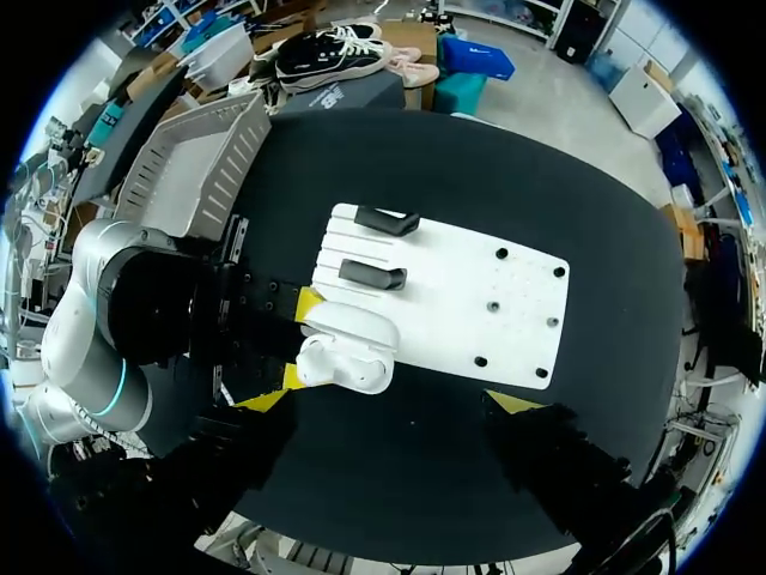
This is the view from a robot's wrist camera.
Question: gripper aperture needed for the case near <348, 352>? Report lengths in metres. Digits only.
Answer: 0.046

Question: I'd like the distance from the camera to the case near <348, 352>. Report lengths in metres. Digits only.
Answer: 0.123

